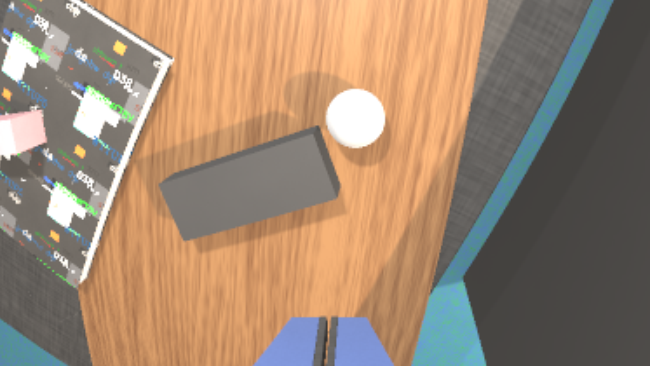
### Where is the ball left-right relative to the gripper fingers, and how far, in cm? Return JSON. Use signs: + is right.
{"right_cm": 0.4}

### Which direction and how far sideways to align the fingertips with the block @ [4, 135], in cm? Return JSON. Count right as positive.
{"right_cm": -27.4}

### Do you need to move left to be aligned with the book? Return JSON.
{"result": true}

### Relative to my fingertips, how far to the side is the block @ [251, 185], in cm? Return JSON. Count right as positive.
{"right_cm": -7.0}

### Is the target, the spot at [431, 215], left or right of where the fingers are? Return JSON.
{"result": "right"}

